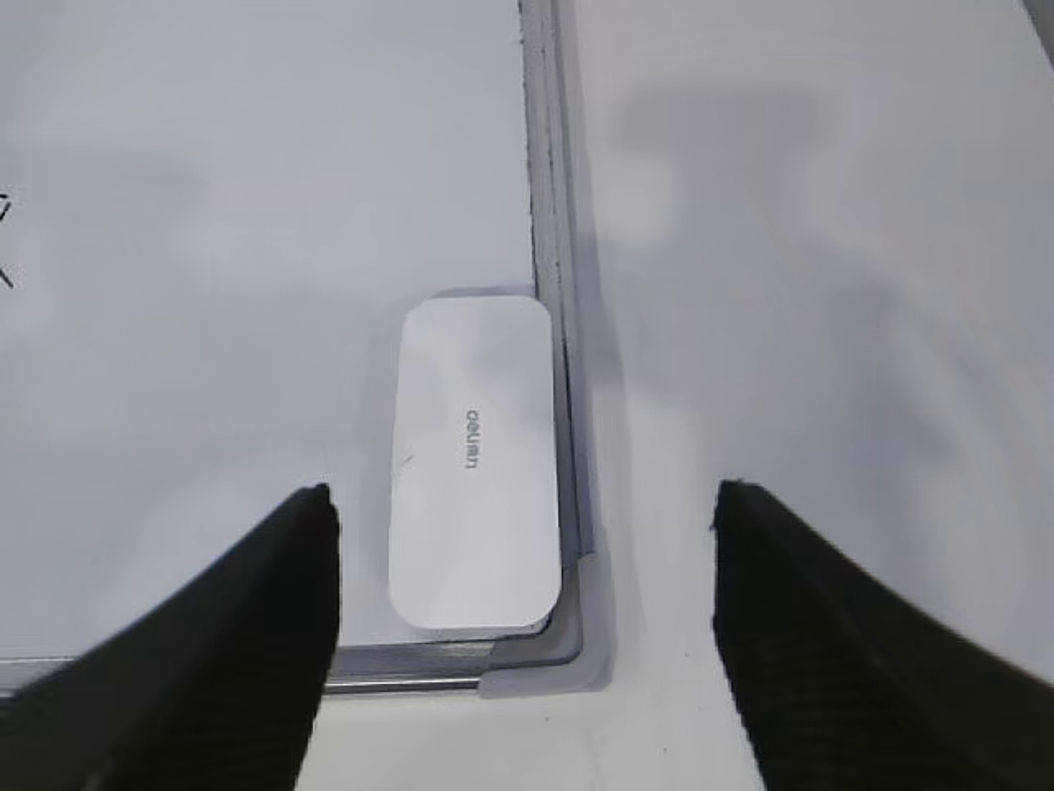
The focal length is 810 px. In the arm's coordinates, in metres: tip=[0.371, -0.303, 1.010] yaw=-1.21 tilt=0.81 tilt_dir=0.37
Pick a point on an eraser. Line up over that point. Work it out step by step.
Eraser: at (470, 488)
Where the gripper would land: (519, 626)
Gap right in the picture ≈ -0.018 m
Gap up in the picture ≈ 0.048 m
Picture right, in the arm's axes = (cos(yaw), sin(yaw)) = (cos(-1.21), sin(-1.21)) = (0.353, -0.936)
Picture up, in the arm's axes = (-sin(yaw), cos(yaw)) = (0.936, 0.353)
Move = gap right × picture right + gap up × picture up = -0.018 × (0.353, -0.936) + 0.048 × (0.936, 0.353) = (0.039, 0.034) m
Goal = tip + move = (0.371, -0.303) + (0.039, 0.034) = (0.410, -0.269) m
Distance to move = √(0.039² + 0.034²) = 0.052 m
Lined up already (within 0.02 m)? 0.052 ≥ 0.02, so no
